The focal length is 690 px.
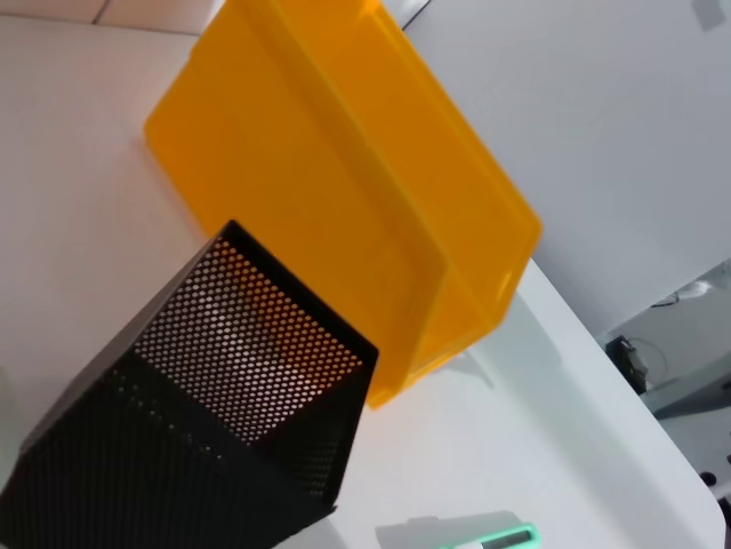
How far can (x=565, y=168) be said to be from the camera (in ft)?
2.39

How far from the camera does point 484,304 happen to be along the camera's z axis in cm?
43.5

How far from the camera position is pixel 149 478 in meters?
0.20

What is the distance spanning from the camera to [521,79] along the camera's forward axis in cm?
72.1

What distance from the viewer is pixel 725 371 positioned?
1.84m

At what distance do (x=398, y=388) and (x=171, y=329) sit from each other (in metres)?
0.12

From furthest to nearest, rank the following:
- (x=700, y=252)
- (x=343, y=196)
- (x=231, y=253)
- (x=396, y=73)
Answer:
1. (x=700, y=252)
2. (x=396, y=73)
3. (x=343, y=196)
4. (x=231, y=253)

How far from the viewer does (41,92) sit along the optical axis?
0.37 m

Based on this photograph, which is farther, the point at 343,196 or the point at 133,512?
the point at 343,196

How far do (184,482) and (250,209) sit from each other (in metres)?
0.19

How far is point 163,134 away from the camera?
38.8 centimetres

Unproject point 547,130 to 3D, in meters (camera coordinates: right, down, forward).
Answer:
(0.197, -0.152, 0.725)

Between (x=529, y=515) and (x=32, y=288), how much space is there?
32.8cm

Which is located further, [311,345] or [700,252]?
[700,252]

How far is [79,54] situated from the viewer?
410 millimetres

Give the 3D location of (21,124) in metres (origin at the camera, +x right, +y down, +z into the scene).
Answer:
(-0.167, -0.076, 0.348)

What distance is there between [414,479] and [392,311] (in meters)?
0.12

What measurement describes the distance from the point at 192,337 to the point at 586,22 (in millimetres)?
568

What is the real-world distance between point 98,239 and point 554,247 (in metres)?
0.54

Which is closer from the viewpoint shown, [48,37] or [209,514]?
[209,514]

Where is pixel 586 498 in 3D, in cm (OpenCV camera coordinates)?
(16.7, 16.2, 51.4)

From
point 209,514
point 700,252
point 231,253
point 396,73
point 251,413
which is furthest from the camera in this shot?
point 700,252

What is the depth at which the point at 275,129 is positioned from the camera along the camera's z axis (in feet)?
1.11
